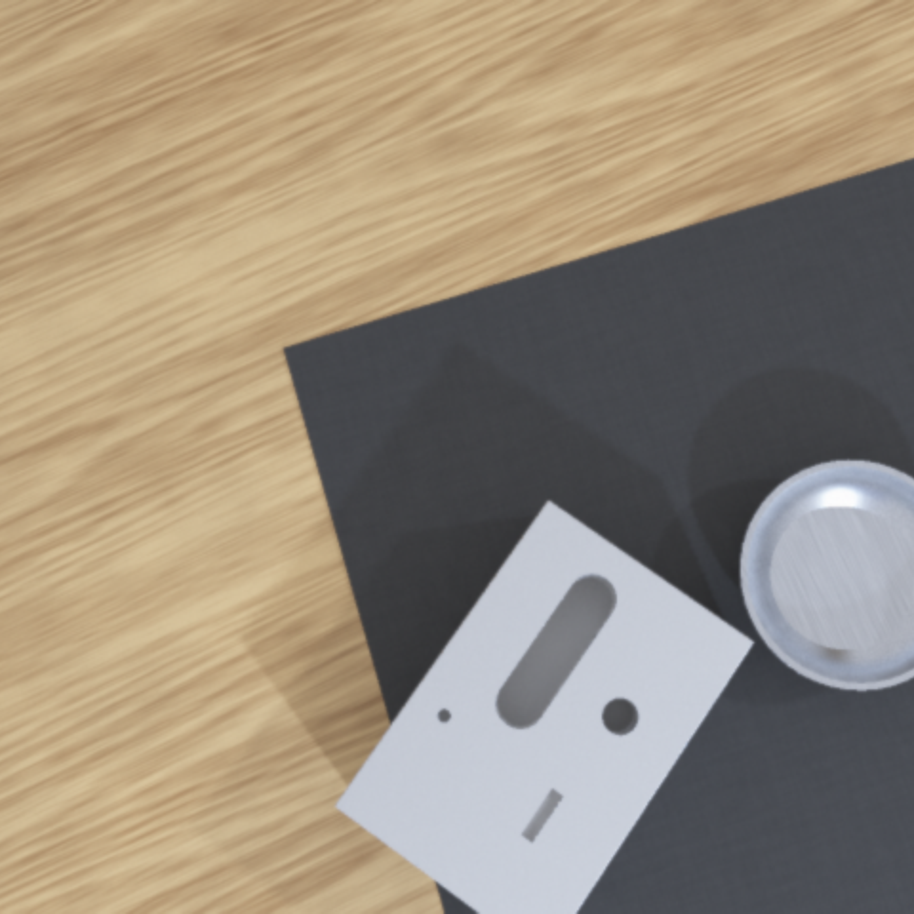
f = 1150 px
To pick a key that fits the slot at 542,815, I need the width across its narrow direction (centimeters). 0.5 cm
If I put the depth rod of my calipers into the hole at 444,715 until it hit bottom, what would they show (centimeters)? 0.6 cm
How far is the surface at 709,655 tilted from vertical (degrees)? 90°
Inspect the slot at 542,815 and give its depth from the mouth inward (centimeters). 0.4 cm
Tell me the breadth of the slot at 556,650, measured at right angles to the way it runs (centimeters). 1.9 cm
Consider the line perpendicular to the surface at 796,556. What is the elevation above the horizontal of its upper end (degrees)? 90°
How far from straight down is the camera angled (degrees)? 10°
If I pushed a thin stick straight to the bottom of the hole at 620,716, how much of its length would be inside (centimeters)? 2.4 cm
